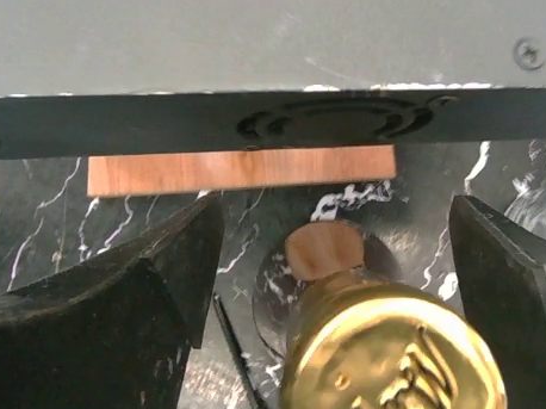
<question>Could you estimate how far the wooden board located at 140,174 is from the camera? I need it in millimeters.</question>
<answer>370</answer>
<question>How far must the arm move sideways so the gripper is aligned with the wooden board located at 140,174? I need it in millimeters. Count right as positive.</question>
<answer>-142</answer>
